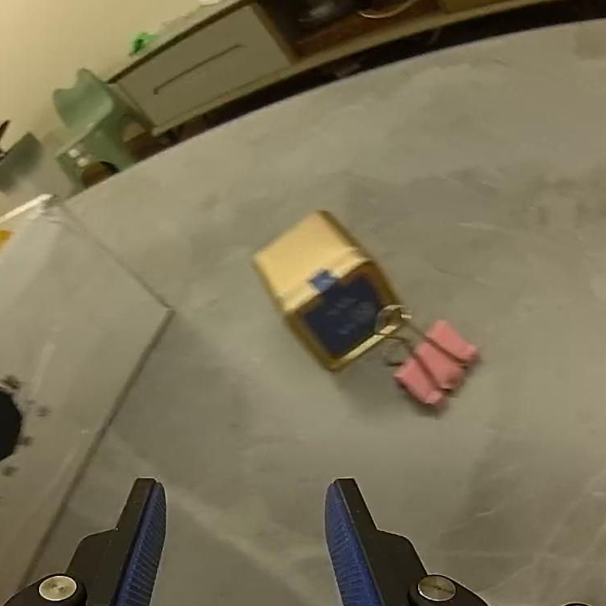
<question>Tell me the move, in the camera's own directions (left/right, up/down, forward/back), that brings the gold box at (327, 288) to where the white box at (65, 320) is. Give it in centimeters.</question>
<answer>left: 14.1 centimetres, down: 0.5 centimetres, forward: 8.9 centimetres</answer>
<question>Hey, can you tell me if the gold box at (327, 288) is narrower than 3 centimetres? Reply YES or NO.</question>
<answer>NO</answer>
